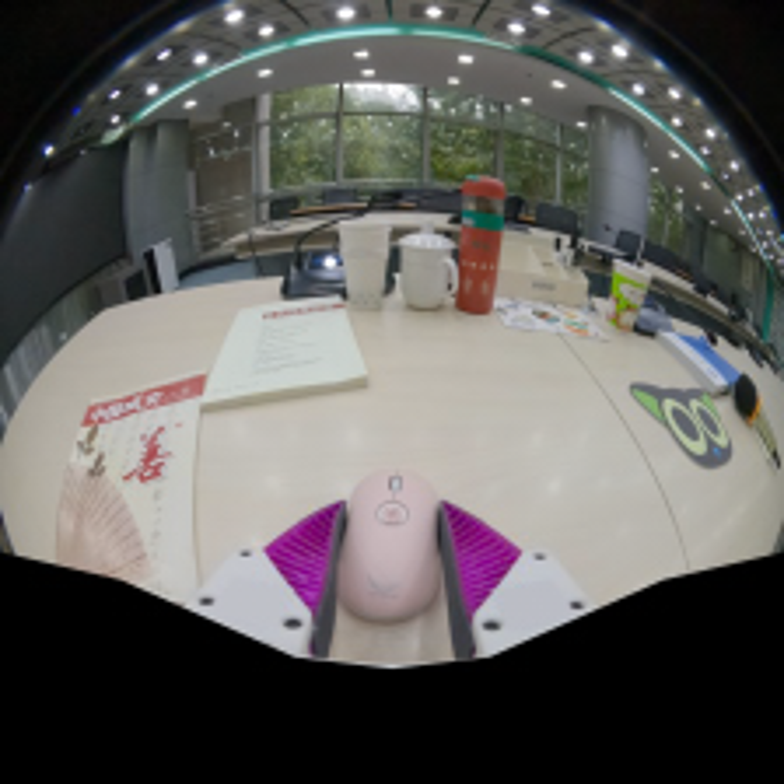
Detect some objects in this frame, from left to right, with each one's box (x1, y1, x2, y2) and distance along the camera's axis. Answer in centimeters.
1. white paper booklet: [203, 298, 368, 410]; 35.7 cm
2. white paper cup: [340, 220, 392, 308]; 39.9 cm
3. white lidded mug: [399, 224, 458, 308]; 42.0 cm
4. red bottle: [455, 175, 508, 315]; 36.8 cm
5. colorful sticker sheet: [494, 298, 609, 340]; 47.6 cm
6. beige box: [497, 234, 588, 308]; 54.8 cm
7. green and white cup: [609, 259, 651, 332]; 40.5 cm

